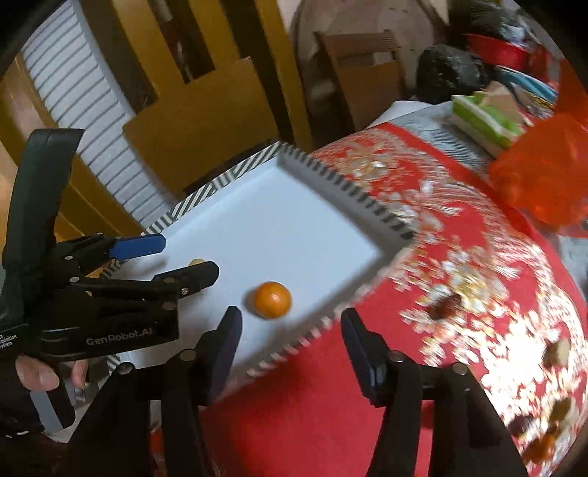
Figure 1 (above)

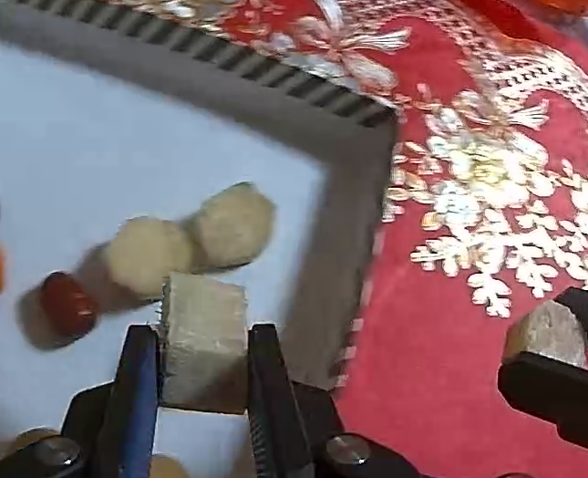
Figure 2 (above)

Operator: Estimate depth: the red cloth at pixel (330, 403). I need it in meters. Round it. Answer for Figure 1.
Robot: The distance from the camera to the red cloth at pixel (330, 403) is 0.15 m.
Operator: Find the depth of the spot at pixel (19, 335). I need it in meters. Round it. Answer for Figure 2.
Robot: In camera coordinates, the spot at pixel (19, 335) has a depth of 0.20 m.
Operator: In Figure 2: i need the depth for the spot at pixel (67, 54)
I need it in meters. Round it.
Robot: Looking through the camera, the spot at pixel (67, 54) is about 0.26 m away.
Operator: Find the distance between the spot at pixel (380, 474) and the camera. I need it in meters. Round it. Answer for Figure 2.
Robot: The camera is separated from the spot at pixel (380, 474) by 0.08 m.
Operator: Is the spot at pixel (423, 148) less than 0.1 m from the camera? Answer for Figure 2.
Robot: No
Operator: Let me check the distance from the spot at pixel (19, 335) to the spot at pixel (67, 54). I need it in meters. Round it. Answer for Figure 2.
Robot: Measured in 3D, the distance from the spot at pixel (19, 335) to the spot at pixel (67, 54) is 0.15 m.
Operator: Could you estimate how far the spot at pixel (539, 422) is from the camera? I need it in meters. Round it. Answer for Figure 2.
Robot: The spot at pixel (539, 422) appears at a camera distance of 0.25 m.
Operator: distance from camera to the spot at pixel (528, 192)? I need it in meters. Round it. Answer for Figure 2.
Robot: The camera is separated from the spot at pixel (528, 192) by 0.31 m.
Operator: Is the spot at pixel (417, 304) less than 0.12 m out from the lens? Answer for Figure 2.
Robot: No
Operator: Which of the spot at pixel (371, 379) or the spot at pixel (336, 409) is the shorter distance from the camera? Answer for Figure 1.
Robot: Of the two, the spot at pixel (371, 379) and the spot at pixel (336, 409), the one nearest the camera is the spot at pixel (371, 379).
